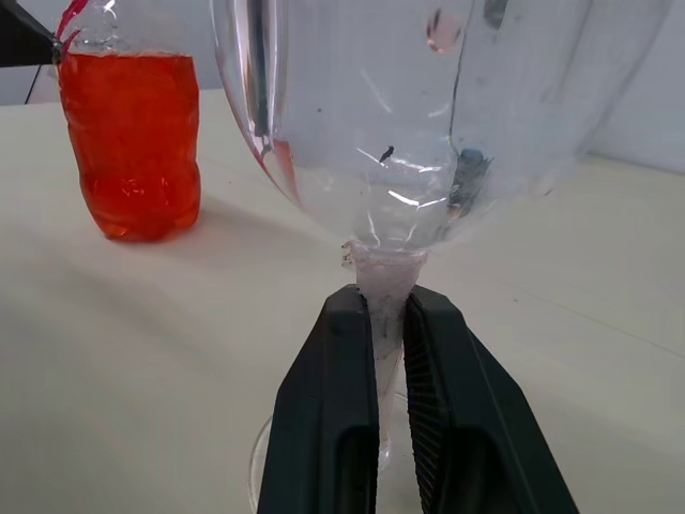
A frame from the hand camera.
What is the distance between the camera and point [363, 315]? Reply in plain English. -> Point [363, 315] has a depth from the camera of 0.079 m.
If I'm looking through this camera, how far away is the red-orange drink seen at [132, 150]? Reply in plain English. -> The camera sees the red-orange drink seen at [132, 150] at a depth of 0.222 m.
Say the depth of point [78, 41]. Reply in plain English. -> The estimated depth of point [78, 41] from the camera is 0.194 m.
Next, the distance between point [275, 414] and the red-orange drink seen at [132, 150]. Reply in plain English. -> The estimated distance from the red-orange drink seen at [132, 150] to point [275, 414] is 0.206 m.
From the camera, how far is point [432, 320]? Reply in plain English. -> The camera is separated from point [432, 320] by 0.076 m.
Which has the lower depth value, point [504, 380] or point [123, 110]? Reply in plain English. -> Measured from the camera, the closer of point [504, 380] and point [123, 110] is point [504, 380].
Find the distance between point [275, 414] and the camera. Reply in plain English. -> Along the camera's viewing axis, point [275, 414] is 0.061 m out.
